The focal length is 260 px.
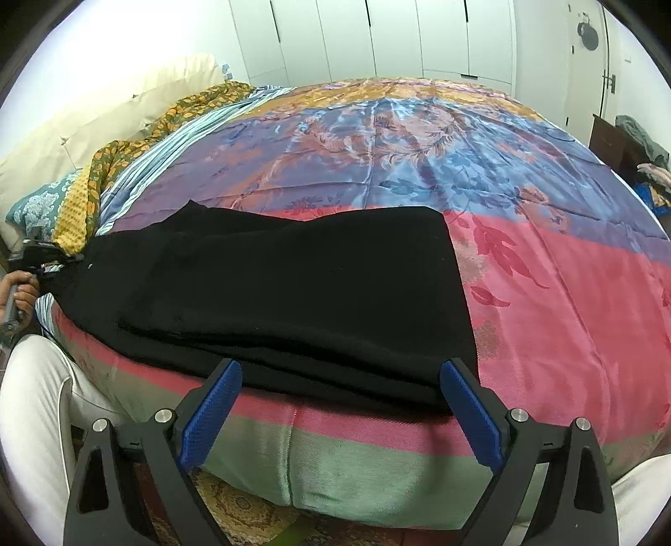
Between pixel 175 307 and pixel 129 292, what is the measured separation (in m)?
0.10

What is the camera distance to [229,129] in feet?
2.33

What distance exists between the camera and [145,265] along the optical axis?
0.25m

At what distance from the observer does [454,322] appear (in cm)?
14.9

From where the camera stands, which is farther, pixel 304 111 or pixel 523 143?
pixel 304 111

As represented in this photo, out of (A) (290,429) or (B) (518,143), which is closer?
(A) (290,429)

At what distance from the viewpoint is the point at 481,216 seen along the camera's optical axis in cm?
25.0

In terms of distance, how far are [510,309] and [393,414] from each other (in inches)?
4.81

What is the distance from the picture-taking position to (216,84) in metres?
1.17

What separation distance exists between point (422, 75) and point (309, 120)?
1754 mm

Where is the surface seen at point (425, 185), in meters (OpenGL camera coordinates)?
(0.114, 0.136, -0.308)

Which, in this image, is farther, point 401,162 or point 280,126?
point 280,126

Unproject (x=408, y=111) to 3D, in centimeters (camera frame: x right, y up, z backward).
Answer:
(18.4, 46.8, -54.3)

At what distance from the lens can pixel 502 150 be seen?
355 mm

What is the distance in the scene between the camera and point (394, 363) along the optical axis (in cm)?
12.6

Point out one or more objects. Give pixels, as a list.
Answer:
- dark chest [608,139]
- yellow pillow [75,226]

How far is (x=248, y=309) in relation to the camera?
182mm

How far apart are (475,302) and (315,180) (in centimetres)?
28.6
